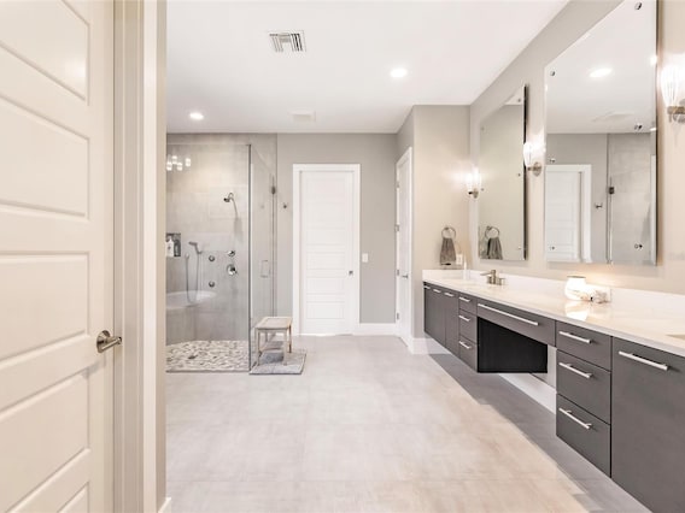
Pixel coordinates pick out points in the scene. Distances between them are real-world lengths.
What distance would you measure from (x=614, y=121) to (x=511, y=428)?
1948 mm

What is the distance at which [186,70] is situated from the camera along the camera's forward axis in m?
3.24

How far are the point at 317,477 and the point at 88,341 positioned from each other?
1.34 m

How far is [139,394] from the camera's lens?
1.19 m

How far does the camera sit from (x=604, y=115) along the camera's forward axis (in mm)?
2204

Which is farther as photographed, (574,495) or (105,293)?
(574,495)

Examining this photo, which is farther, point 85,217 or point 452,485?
point 452,485

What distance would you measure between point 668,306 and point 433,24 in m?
2.26

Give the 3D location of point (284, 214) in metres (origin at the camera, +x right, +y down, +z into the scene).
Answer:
(-0.82, -0.58, 5.05)

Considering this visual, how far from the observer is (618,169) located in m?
2.09

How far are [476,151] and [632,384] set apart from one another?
304 centimetres

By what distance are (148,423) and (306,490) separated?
89 centimetres

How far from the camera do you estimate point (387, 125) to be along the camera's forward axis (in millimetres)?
4795

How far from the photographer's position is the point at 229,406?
2678 mm

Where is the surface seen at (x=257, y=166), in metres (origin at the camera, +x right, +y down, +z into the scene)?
(-1.05, -1.10, 4.43)

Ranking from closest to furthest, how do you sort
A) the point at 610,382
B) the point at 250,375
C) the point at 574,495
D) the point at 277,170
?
the point at 610,382, the point at 574,495, the point at 250,375, the point at 277,170

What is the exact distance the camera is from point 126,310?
1176mm

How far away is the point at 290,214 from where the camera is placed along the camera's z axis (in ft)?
16.6

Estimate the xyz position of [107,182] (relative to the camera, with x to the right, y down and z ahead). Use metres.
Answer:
(-0.76, -0.24, 1.14)

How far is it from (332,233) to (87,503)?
13.8ft

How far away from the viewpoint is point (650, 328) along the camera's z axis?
1.50 meters

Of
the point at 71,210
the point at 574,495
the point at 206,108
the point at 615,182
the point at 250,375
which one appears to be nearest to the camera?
the point at 71,210

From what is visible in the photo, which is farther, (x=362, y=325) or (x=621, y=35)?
(x=362, y=325)
